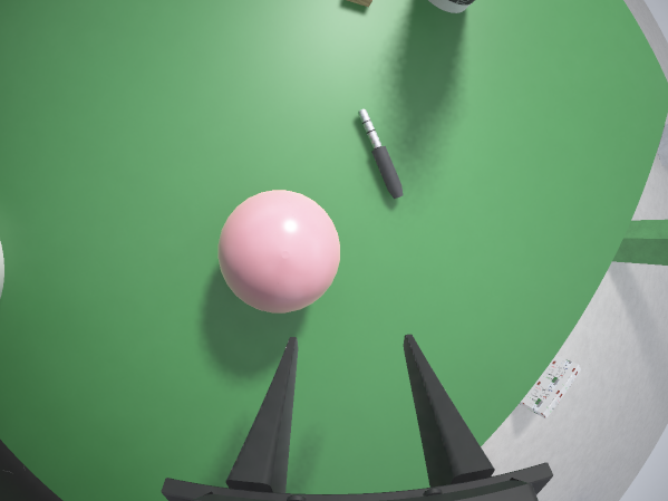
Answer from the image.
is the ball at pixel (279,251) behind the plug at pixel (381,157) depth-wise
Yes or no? no
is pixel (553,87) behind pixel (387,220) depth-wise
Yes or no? yes
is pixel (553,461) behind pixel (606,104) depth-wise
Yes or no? yes
